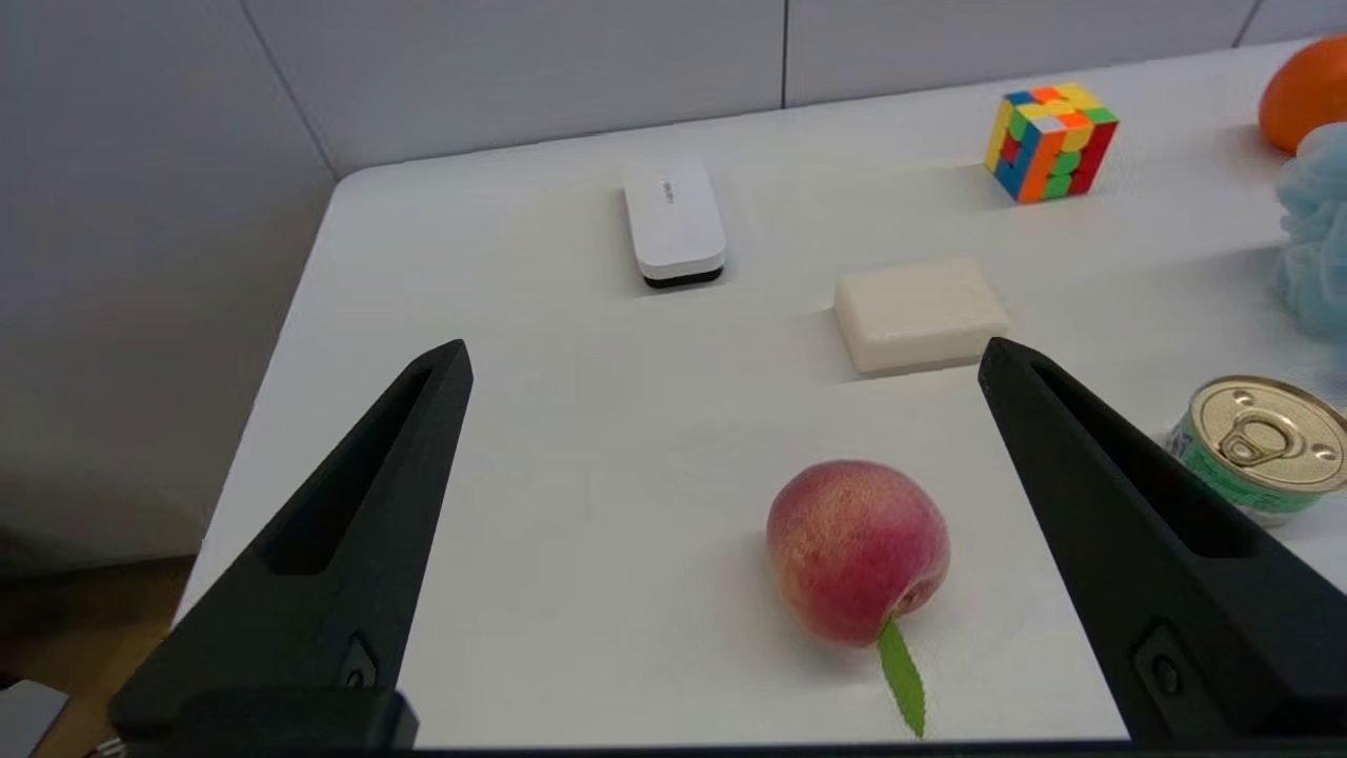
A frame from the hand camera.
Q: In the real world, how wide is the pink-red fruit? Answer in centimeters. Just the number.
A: 7.2
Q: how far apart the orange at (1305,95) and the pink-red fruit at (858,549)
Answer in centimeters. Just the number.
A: 48.4
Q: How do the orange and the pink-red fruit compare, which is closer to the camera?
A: pink-red fruit
